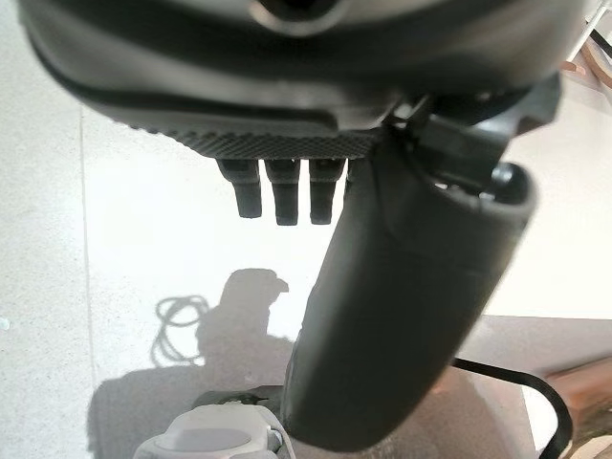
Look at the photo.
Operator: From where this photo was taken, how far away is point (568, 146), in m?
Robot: 1.087 m
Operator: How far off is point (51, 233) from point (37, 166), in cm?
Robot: 12.4 cm
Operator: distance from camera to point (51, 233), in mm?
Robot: 486 mm
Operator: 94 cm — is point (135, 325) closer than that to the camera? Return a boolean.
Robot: true
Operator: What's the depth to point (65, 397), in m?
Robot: 0.426 m
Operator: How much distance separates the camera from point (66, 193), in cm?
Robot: 51.2 cm
